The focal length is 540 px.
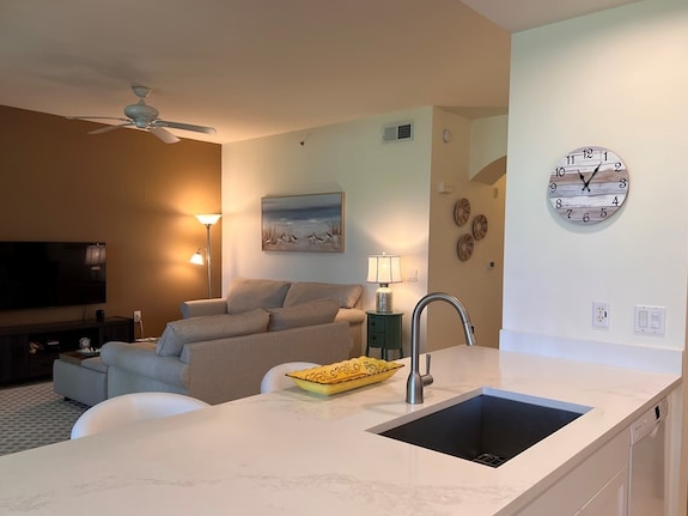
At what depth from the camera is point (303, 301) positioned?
5.91m

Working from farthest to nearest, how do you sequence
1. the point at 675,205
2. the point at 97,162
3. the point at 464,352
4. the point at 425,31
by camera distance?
1. the point at 97,162
2. the point at 425,31
3. the point at 464,352
4. the point at 675,205

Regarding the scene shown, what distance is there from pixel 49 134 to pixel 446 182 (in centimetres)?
413

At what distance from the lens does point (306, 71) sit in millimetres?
4228

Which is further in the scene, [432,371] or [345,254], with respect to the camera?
[345,254]

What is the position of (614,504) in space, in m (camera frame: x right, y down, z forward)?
(0.77, 0.70, 1.53)

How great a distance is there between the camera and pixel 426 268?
534 cm

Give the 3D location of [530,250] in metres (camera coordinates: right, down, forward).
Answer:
(0.83, -0.03, 2.41)

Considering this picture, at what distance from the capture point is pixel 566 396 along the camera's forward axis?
5.57ft

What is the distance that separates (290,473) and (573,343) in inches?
62.3

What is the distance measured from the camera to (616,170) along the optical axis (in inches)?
85.2

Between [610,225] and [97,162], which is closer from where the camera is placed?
[610,225]

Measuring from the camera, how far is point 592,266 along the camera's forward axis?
224 cm

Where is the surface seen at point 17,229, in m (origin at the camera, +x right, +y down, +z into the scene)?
(-3.26, -0.29, 5.36)

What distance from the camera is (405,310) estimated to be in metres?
5.49

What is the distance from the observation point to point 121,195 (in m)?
6.21

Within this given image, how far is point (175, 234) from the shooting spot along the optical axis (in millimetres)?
6770

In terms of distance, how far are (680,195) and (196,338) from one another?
273 cm

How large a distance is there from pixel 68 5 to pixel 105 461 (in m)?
2.90

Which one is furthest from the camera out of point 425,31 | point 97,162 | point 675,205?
point 97,162

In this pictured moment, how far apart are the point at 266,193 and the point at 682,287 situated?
17.7 ft

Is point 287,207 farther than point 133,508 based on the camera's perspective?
Yes

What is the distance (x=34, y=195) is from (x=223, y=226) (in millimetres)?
2422
